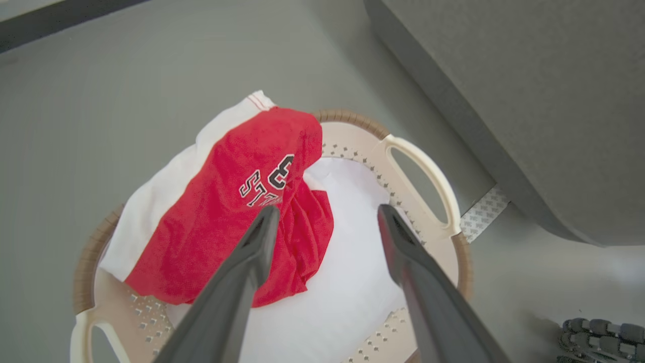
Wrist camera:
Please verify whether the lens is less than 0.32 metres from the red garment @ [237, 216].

yes

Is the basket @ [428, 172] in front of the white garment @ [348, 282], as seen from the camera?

yes

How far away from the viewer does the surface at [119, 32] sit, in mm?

around 395 millimetres

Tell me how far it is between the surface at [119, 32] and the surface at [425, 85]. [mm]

around 521 millimetres

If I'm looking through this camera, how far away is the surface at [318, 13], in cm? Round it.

around 48 centimetres

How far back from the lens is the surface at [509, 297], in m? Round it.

around 0.39 metres

